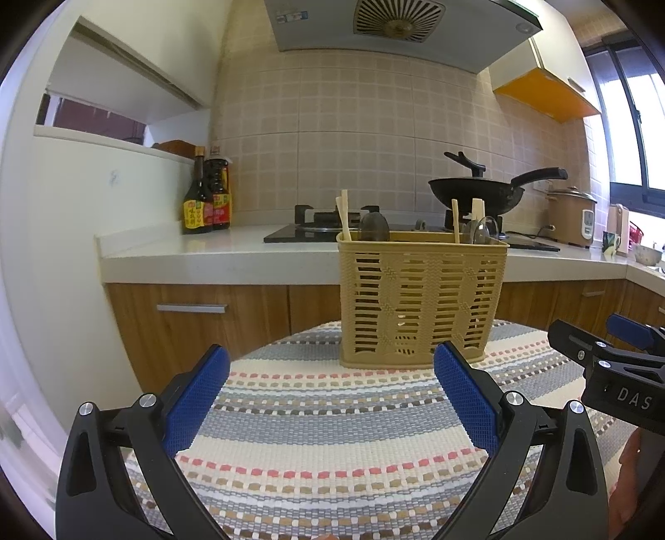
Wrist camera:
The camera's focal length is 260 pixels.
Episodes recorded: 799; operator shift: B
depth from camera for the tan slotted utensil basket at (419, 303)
Approximately 25.0 centimetres.

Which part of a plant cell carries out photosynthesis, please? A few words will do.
The chloroplast

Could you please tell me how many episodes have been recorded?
799 episodes have been recorded.

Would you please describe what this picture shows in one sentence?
A two-jawed gripper with blue pads faces a beige basket of utensils on a striped cloth, in a kitchen with a pan on the hob, wooden cabinets and a tiled wall.

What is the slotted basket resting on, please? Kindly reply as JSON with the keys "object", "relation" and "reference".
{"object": "slotted basket", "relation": "on", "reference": "striped cloth"}

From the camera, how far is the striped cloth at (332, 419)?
Approximately 20.8 centimetres.

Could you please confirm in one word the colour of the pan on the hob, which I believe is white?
Black

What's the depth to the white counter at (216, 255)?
Approximately 36.3 centimetres.

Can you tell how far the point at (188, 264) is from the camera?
Approximately 36.5 centimetres.

